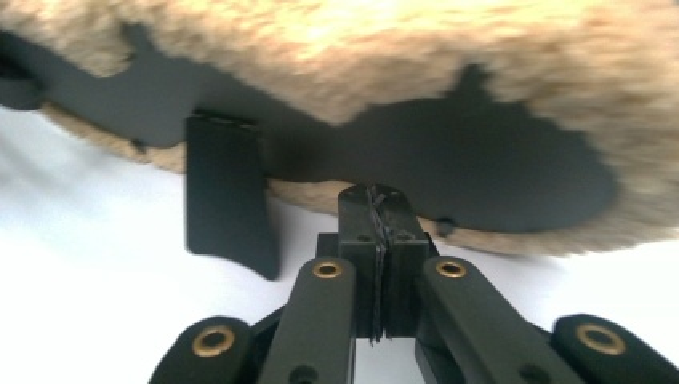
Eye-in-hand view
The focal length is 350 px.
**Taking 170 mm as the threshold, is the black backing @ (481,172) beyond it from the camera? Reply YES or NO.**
NO

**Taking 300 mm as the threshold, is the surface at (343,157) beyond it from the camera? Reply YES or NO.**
NO

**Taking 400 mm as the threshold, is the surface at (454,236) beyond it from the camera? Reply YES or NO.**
NO

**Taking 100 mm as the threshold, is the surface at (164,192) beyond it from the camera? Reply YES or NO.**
YES

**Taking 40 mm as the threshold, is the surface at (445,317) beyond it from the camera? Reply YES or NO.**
YES

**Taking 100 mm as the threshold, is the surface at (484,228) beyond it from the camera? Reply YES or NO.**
YES

